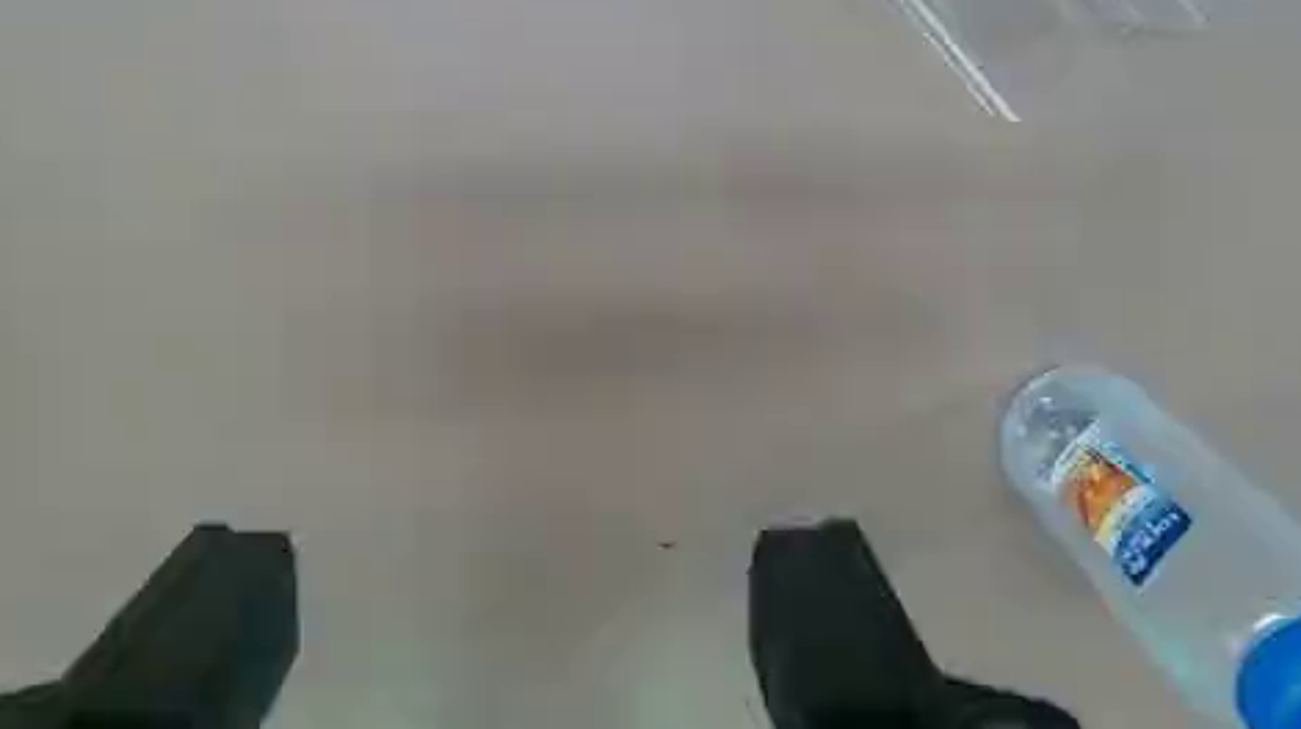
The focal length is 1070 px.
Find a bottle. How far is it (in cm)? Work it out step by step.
Location: (1172, 575)
Edge pixels: (1138, 641), (1277, 502)
Apparent size = √((1277 − 1138)² + (641 − 502)²) = 197 px
Real size ≈ 8.7 cm
Depth = focal length × real size ÷ apparent size = 1070 × 8.7 ÷ 197 = 47.3 cm
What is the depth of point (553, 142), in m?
0.595
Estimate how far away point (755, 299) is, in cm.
61.5
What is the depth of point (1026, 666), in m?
0.670
